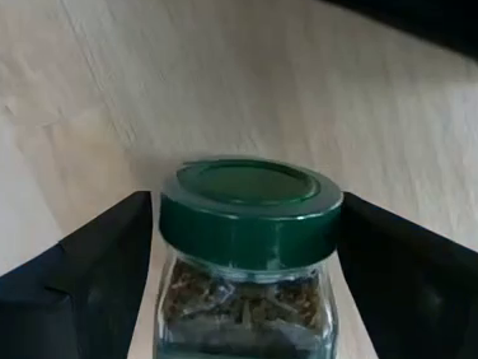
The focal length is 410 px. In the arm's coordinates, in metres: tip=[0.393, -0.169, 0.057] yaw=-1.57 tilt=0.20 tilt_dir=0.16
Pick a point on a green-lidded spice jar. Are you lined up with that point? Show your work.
Green-lidded spice jar: pixel (249, 214)
Going straight down, the gripper lands at: (243, 206)
Error right in the picture ≈ -0.001 m
Error up in the picture ≈ 0.006 m
Picture right, in the arm's axes = (cos(yaw), sin(yaw)) = (cos(-1.57), sin(-1.57)) = (0.001, -1.000)
Picture up, in the arm's axes = (-sin(yaw), cos(yaw)) = (1.000, 0.001)
Move = error right · picture right + error up · picture up = -0.001 · (0.001, -1.000) + 0.006 · (1.000, 0.001) = (0.006, 0.001) m
Goal = tip + move = (0.393, -0.169) + (0.006, 0.001) = (0.399, -0.168) m
Length of the move = √(0.006² + 0.001²) = 0.006 m
Lined up (within 0.02 m)? 0.006 < 0.02, so yes
